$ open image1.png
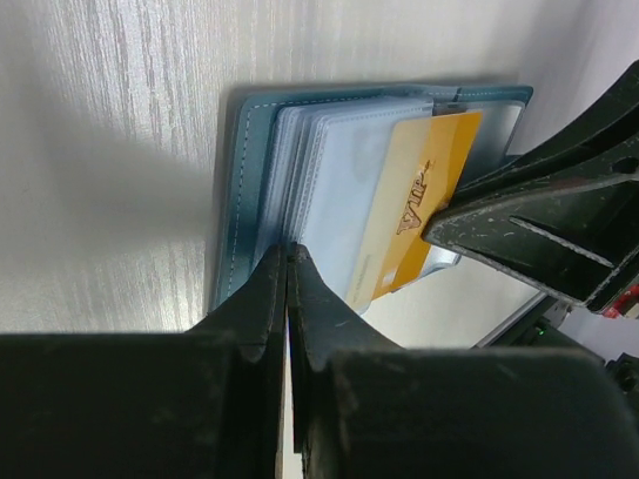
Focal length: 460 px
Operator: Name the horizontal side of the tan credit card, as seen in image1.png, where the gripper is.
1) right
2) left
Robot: 2) left
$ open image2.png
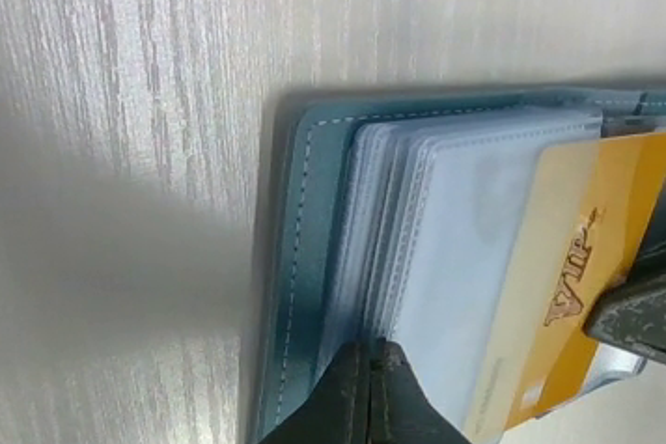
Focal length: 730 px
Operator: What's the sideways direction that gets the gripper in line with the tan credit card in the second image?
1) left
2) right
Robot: 2) right
